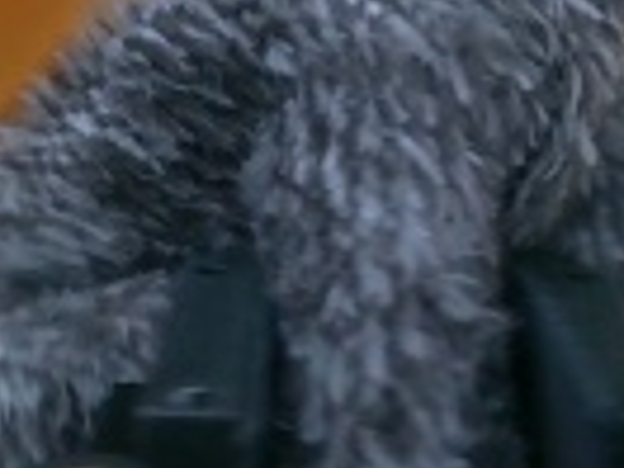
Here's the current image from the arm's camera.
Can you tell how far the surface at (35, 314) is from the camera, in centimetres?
It's 9.1 cm away.

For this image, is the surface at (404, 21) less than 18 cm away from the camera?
Yes.

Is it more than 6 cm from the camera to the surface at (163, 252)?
Yes.

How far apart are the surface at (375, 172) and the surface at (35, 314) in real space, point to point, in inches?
I get 1.3 in.

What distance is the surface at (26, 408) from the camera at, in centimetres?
Roughly 8.6 cm.

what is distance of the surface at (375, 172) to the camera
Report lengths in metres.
It's roughly 0.083 m from the lens.

